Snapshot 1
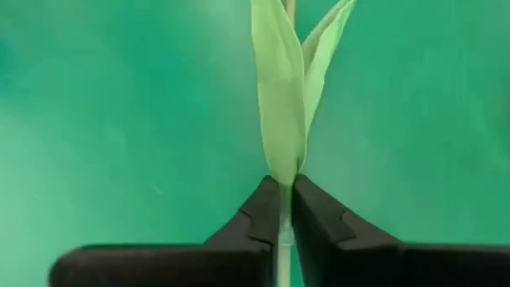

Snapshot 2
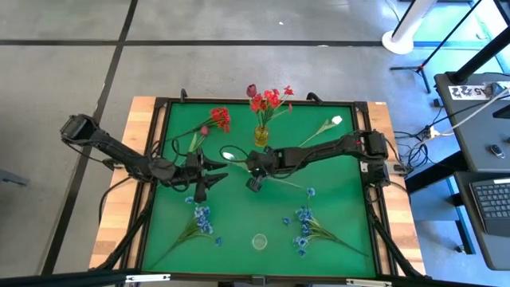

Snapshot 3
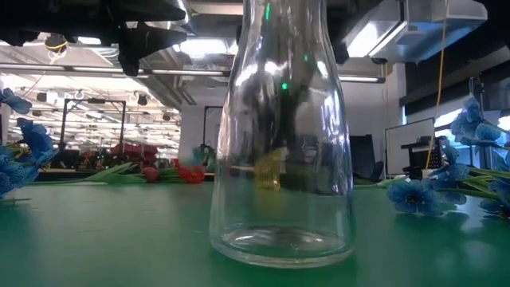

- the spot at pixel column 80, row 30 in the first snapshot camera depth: 157 millimeters.
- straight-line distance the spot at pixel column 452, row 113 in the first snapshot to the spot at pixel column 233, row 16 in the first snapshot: 124 millimeters.
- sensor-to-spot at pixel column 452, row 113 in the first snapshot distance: 132 millimeters.
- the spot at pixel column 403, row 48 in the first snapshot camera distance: 140 millimeters.
